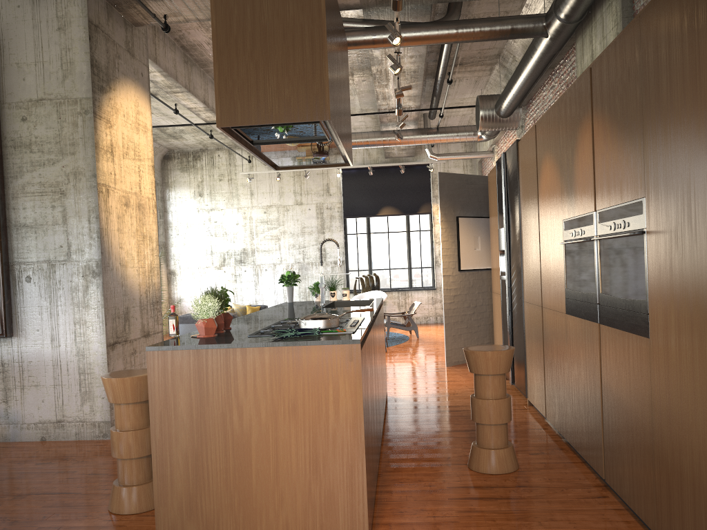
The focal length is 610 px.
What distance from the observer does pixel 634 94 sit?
3.51 metres

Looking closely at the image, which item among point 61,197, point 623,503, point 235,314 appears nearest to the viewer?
point 623,503

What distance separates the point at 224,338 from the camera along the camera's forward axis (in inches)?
150

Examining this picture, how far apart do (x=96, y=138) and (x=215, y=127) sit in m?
6.51

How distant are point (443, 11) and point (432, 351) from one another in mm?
5929

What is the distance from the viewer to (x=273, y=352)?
11.4 ft

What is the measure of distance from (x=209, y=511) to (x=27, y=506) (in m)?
1.91

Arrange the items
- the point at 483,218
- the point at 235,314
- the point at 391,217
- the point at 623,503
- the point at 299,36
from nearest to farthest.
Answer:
the point at 299,36 < the point at 623,503 < the point at 483,218 < the point at 235,314 < the point at 391,217

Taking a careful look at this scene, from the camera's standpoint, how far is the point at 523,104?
10.6 meters

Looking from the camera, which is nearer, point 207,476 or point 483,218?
point 207,476

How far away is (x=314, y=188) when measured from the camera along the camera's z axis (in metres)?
17.3

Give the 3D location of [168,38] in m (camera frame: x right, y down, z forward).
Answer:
(-2.78, -3.72, 9.23)

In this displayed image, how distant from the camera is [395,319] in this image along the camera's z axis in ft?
56.5

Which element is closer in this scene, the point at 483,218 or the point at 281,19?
the point at 281,19

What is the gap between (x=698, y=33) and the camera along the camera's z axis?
2752 millimetres

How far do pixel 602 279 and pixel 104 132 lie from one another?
5.13 m

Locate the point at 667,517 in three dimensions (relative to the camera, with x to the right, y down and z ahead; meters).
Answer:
(1.70, 1.25, 3.30)

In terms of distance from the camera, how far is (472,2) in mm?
8487

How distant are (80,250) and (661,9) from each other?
5.50 meters

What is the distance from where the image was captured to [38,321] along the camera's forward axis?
6.34 metres

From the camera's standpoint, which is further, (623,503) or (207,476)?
(623,503)

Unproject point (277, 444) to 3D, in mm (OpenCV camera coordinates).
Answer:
(-436, 912, 3500)

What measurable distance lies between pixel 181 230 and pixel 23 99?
37.6 ft
